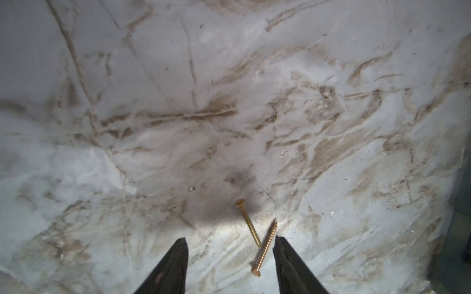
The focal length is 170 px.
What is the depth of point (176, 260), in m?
0.076
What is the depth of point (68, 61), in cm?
8.8
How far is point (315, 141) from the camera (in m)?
0.112
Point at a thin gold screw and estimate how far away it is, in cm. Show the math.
Location: (255, 271)
Edges: (255, 275), (272, 224)
Size in pixels = sqrt((272 - 255)^2 + (275 - 224)^2) = 54 px
Real size: about 3.8 cm
Depth = focal length * real size / size in pixels = 170 * 3.8 / 54 = 12.0 cm
